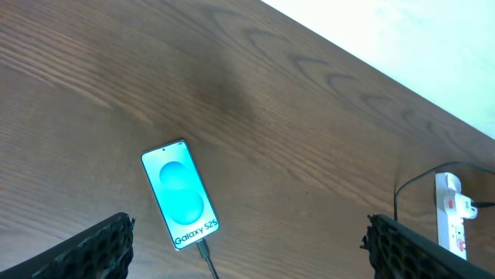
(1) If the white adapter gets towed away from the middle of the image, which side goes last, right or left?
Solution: left
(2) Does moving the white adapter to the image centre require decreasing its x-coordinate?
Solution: yes
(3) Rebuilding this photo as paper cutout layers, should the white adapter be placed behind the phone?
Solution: yes
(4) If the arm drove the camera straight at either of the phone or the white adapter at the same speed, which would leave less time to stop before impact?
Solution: the phone
